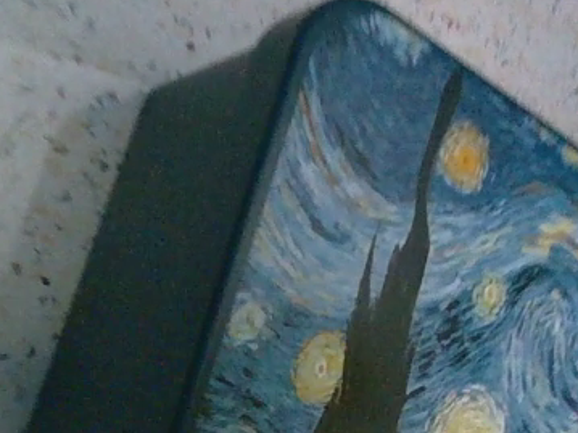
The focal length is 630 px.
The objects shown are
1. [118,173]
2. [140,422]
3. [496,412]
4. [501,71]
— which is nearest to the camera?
[140,422]

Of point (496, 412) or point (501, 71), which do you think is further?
point (501, 71)

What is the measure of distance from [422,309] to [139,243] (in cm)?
5.6

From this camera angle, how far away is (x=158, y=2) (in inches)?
6.38

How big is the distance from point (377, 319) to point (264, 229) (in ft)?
0.088

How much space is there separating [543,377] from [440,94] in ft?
0.212

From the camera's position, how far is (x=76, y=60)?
0.151m

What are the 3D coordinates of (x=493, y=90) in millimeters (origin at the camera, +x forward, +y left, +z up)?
(120, -39, 24)

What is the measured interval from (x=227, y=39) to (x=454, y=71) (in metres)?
0.079

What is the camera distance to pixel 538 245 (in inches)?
5.07

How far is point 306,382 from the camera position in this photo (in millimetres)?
98

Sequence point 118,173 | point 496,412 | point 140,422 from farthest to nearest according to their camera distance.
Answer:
point 118,173
point 496,412
point 140,422

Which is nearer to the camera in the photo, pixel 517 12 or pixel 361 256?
pixel 361 256

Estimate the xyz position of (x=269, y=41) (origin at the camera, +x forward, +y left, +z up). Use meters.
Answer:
(0.104, 0.003, 0.029)

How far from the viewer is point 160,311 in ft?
0.341

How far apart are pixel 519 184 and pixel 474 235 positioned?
0.016 meters

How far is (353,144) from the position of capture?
10.2cm

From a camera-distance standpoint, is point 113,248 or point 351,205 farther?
point 113,248

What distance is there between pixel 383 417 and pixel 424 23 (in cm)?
15.1

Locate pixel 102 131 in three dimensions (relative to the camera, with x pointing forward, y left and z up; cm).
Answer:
(15.5, 4.6, 2.1)

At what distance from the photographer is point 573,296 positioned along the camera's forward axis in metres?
0.136

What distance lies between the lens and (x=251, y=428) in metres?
0.092

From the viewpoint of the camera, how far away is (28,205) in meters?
0.146
